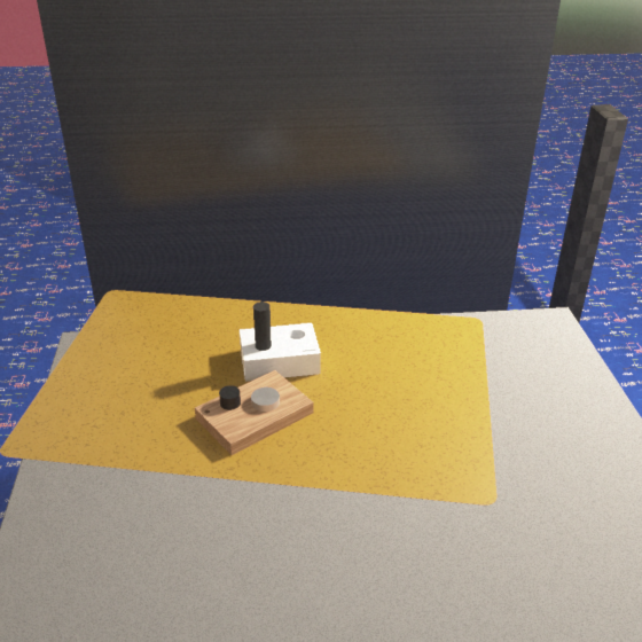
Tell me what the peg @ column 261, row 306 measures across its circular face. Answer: 0.024 meters
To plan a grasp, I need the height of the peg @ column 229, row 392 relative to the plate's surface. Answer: 0.020 meters
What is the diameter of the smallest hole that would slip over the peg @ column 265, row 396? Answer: 0.039 meters
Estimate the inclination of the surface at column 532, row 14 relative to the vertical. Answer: 0°
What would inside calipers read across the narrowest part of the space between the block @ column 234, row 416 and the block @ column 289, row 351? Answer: 0.005 meters
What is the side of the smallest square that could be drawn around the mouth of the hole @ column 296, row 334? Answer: 0.026 meters
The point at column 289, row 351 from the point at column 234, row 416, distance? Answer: 0.140 meters
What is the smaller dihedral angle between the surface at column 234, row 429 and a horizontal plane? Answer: 0°
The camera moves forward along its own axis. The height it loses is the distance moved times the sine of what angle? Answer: 34°
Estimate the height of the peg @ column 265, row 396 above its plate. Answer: 0.011 meters
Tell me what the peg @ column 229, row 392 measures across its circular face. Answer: 0.028 meters
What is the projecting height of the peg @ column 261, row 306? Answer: 0.069 meters
